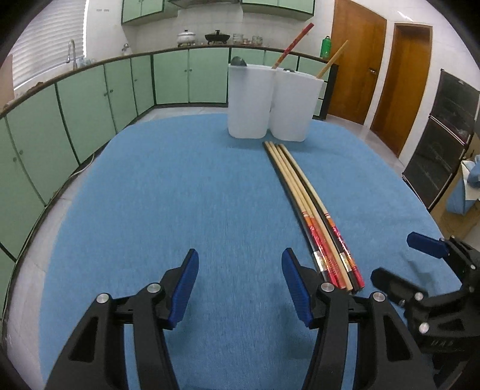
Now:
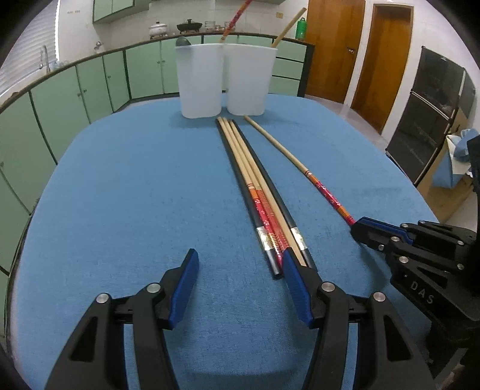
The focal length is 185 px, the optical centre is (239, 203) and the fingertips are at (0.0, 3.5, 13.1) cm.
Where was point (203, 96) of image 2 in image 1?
[252, 118]
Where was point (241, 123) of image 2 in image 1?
[288, 150]
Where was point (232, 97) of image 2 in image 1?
[278, 122]
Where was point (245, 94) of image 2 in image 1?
[290, 121]
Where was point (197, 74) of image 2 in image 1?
[249, 96]
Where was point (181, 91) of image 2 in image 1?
[231, 111]
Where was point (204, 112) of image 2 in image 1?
[251, 133]
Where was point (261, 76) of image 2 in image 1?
[307, 105]
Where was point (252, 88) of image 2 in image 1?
[297, 115]
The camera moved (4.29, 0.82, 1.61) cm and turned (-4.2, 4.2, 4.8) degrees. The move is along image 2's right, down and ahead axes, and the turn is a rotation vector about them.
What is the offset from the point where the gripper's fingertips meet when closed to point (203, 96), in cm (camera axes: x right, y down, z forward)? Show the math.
Same point in image 1: (252, 118)
Lens distortion: too large to triangulate
Estimated depth ≈ 23.3 cm
Right of the camera ≈ -5.2 cm
Down from the camera ≈ -15.7 cm
From the fingertips = (right, down, depth) - fingertips = (-5.2, -15.7, 23.3) - (0.0, 3.5, 13.1) = (-5.2, -19.2, 10.2) cm
Between the fingers? no
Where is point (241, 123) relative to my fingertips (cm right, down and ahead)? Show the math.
Same point in image 1: (288, 150)
Lens distortion: too large to triangulate
Estimated depth ≈ 26.0 cm
Right of the camera ≈ 0.3 cm
Down from the camera ≈ -12.1 cm
From the fingertips = (right, down, depth) - fingertips = (0.3, -12.1, 26.0) - (0.0, 3.5, 13.1) = (0.3, -15.6, 12.9) cm
Between the fingers? no
